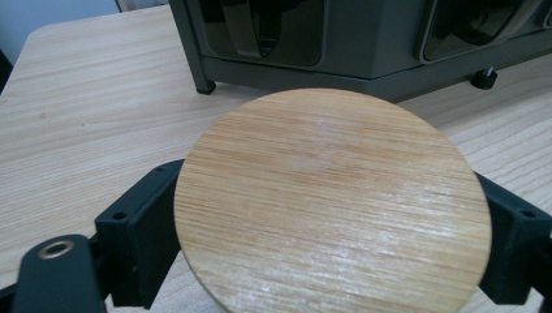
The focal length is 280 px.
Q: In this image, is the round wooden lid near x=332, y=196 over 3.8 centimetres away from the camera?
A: yes
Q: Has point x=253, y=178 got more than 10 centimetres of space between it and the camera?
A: no
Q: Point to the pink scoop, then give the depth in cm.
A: not in this picture
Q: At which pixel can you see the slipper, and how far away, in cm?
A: not in view
